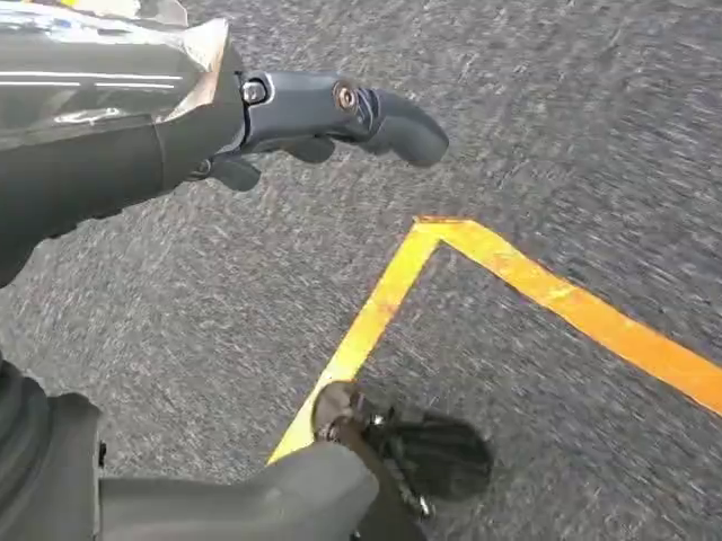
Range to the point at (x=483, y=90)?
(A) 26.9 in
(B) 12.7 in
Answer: A
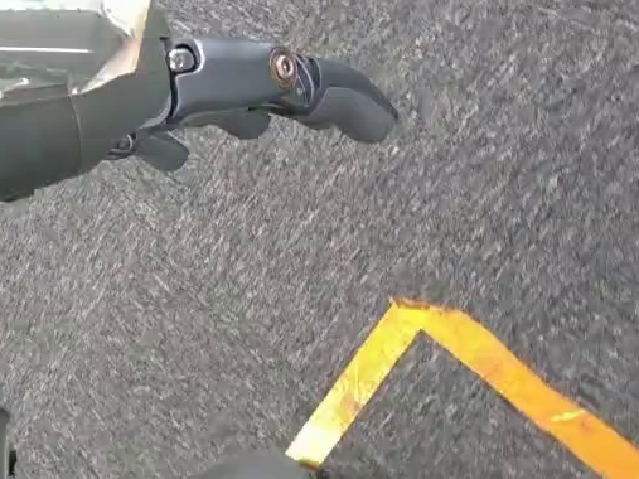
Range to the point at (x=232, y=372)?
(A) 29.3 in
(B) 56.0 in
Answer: A
